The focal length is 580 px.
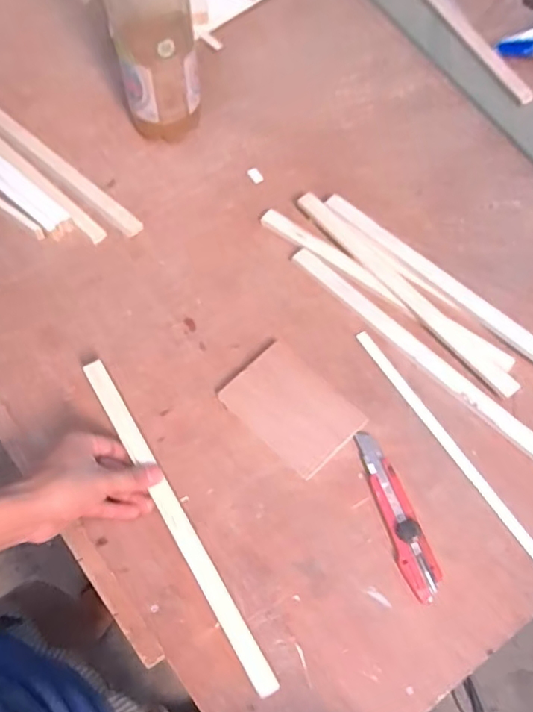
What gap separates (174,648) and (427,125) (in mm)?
671

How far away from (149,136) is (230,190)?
5.09 inches

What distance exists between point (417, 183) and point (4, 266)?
0.494 metres

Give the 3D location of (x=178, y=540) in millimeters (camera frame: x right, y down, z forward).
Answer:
(-83, 175, 528)

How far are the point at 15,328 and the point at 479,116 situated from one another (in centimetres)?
61.5

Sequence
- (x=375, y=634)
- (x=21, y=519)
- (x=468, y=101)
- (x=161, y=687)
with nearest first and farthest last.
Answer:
(x=21, y=519) → (x=375, y=634) → (x=468, y=101) → (x=161, y=687)

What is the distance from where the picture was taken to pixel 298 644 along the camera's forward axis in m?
0.494

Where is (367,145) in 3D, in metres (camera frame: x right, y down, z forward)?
(0.122, -0.250, 0.762)

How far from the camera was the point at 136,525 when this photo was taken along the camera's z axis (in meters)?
0.537

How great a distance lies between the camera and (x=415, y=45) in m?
0.806

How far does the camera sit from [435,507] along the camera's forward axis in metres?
0.555

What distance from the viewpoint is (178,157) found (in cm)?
76.1

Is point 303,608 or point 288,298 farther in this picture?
point 288,298

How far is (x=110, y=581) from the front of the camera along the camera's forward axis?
52.5 centimetres

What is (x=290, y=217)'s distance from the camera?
711 millimetres

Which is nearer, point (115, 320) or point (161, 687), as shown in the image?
point (115, 320)

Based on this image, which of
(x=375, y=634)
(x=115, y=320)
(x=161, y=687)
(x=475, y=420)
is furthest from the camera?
(x=161, y=687)

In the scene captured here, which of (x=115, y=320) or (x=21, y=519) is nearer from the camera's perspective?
(x=21, y=519)

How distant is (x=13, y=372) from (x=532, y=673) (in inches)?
47.87

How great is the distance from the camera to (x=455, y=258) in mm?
686

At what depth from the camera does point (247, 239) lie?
70.0cm

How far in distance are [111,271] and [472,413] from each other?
42.5 cm

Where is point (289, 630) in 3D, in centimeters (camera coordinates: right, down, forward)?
(2.1, 24.9, 49.9)
